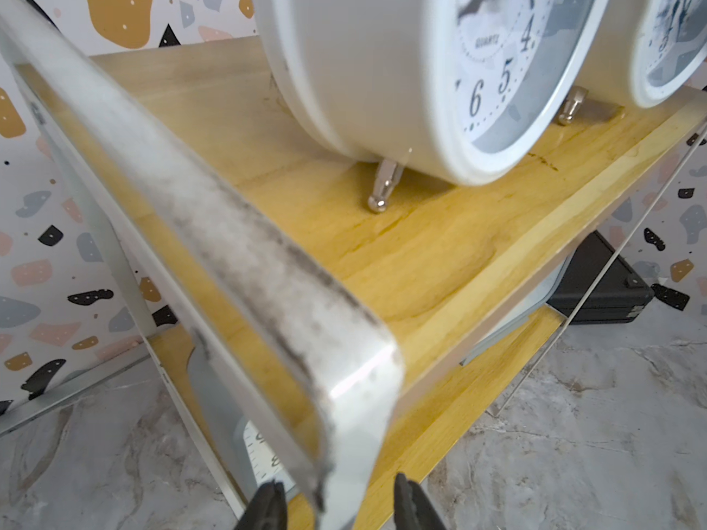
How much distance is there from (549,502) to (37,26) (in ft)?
1.595

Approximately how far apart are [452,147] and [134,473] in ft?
1.345

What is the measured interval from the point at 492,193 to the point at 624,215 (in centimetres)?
69.7

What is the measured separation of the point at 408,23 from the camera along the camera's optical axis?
64mm

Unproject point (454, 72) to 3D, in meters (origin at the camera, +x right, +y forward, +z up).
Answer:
(0.018, 0.069, 0.032)

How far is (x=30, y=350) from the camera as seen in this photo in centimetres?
37.1

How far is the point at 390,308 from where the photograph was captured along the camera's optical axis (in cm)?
7.6

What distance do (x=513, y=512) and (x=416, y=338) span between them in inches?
15.14

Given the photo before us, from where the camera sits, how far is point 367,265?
86mm

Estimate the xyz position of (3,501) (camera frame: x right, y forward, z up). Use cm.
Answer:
(-32.1, 30.8, -20.3)

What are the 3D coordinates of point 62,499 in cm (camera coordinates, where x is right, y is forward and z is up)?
(-27.0, 31.4, -20.4)

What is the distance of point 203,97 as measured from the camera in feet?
0.462

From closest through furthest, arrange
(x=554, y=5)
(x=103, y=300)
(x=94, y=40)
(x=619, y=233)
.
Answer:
(x=554, y=5) < (x=94, y=40) < (x=103, y=300) < (x=619, y=233)

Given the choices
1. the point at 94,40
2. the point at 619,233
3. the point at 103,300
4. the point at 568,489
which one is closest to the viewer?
the point at 94,40

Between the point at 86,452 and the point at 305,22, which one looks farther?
the point at 86,452

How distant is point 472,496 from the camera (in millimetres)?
357

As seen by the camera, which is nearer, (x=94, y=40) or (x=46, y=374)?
(x=94, y=40)

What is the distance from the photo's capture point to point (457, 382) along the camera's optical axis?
265 mm

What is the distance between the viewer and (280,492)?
8.4 centimetres

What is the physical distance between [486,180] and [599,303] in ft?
1.730

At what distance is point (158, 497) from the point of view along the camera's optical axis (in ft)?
1.062

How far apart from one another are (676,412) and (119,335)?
703 millimetres
